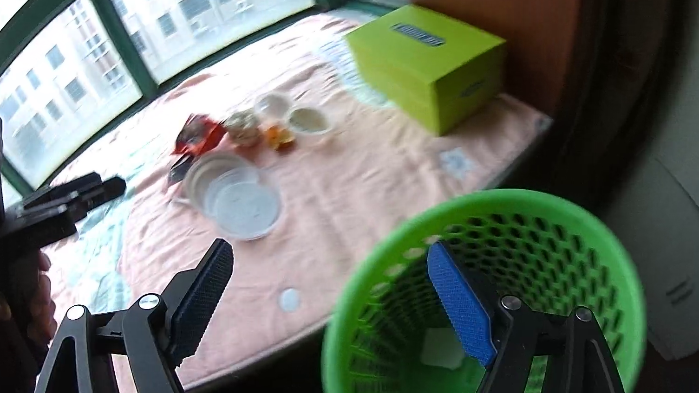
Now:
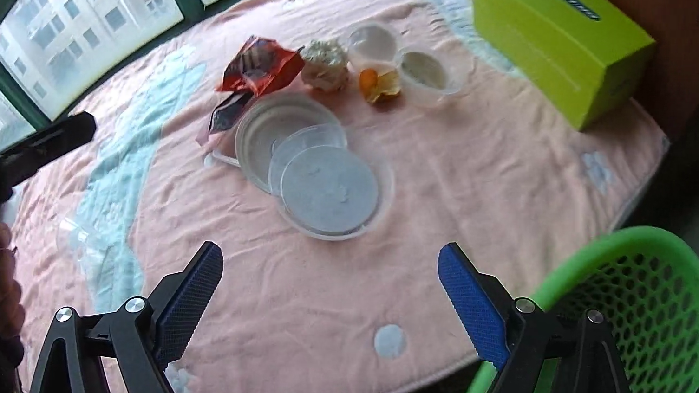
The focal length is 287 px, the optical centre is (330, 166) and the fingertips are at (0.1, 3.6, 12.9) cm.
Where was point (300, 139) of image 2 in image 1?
[225, 180]
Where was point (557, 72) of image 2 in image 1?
[409, 96]
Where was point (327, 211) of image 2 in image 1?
[245, 223]
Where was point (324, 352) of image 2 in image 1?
[249, 314]
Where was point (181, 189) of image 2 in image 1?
[154, 227]
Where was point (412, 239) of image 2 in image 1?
[299, 232]
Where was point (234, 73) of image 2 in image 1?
[181, 141]
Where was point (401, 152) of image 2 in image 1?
[293, 179]
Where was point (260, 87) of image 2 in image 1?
[198, 149]
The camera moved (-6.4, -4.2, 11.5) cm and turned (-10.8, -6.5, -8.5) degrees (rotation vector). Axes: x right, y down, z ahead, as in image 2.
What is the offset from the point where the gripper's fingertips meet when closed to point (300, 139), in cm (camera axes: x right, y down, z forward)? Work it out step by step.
Match in image 1: (225, 180)
Lens distortion: too large to triangulate
Estimated depth ~ 25.0 cm
Right of the camera = (x - centre x) * depth / focal length = (300 - 330) * 25.0 / 287 = -2.6 cm
Down from the camera = (y - centre y) * depth / focal length = (139 - 166) * 25.0 / 287 = -2.4 cm
From the fingertips = (right, down, depth) - fingertips = (-2.6, -2.4, 25.0) - (0.1, 3.6, 12.9) = (-2.7, -6.0, 12.1) cm
Between the fingers? no
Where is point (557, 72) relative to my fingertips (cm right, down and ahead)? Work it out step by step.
Match in image 1: (409, 96)
Lens distortion: too large to triangulate
Estimated depth ~ 20.4 cm
Right of the camera ~ 22.2 cm
Down from the camera ~ -9.2 cm
From the fingertips = (right, down, depth) - fingertips = (22.2, -9.2, 20.4) - (0.1, 3.6, 12.9) = (22.1, -12.8, 7.5) cm
Between the fingers? no
